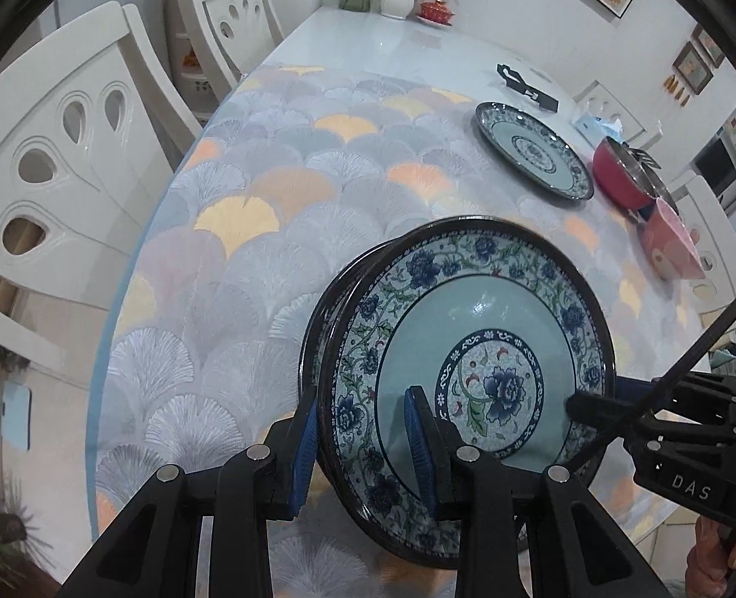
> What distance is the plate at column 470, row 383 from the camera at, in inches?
~5.4 inches
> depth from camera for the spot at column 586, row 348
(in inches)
~5.9 inches
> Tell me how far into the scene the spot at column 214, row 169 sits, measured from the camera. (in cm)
~19.6 centimeters
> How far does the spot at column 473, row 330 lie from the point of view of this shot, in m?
~0.144 meters
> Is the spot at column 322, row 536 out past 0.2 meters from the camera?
Nope
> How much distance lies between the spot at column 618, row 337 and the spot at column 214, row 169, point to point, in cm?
~37.7 centimeters
